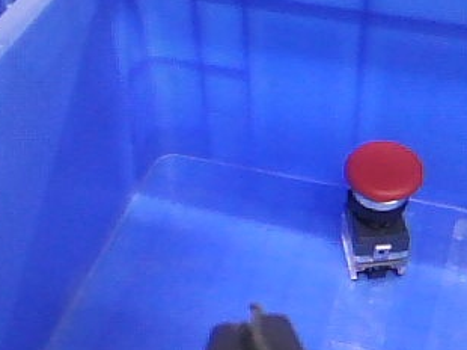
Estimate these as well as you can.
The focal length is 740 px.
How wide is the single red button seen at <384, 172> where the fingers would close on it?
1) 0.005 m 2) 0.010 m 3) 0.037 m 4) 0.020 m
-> 3
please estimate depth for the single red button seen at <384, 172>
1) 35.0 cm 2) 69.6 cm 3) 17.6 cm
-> 1
